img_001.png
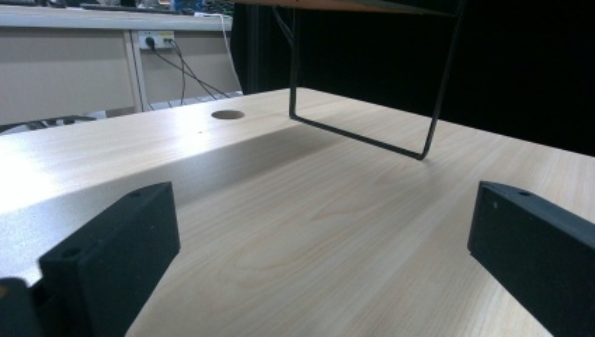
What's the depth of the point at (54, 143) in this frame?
13.1 inches.
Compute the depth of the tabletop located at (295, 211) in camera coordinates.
9.7 inches.
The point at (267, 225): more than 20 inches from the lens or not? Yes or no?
No.
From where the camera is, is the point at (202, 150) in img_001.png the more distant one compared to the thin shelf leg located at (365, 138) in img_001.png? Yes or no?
No.
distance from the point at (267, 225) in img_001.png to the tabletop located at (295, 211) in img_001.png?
1.1 inches.
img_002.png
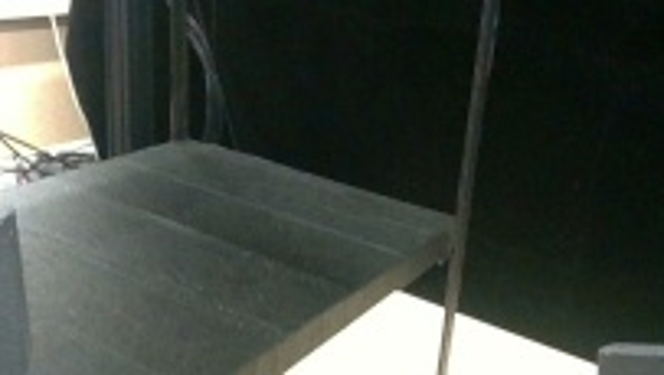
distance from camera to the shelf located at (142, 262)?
10.9 inches.
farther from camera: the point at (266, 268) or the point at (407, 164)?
The point at (407, 164).
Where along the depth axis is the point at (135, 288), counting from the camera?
10.1 inches.
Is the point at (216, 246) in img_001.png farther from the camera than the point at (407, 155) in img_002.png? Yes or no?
No.
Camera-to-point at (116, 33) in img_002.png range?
55.8 inches.
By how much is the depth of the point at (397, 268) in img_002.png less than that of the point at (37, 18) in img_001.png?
32.1 inches.
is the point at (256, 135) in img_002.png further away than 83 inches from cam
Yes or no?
No.
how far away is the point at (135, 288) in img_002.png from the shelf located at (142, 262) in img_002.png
0.8 inches.
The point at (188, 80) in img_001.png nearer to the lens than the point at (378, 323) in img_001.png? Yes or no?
No.
